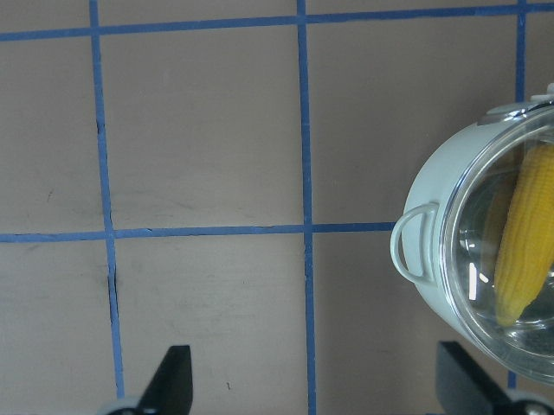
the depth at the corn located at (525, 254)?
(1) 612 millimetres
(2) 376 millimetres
2
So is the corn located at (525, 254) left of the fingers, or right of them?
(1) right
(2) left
1
